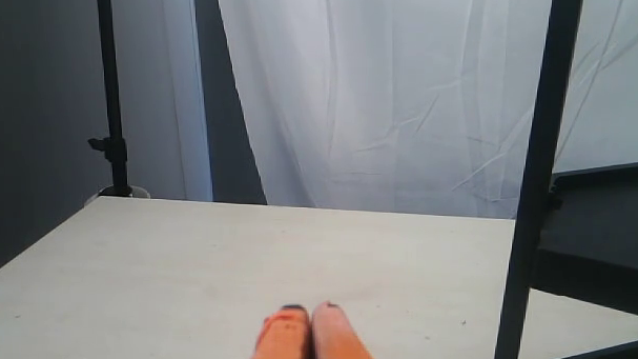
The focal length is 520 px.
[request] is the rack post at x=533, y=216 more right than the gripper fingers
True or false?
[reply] True.
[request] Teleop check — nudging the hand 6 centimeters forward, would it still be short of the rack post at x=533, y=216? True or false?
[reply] True.
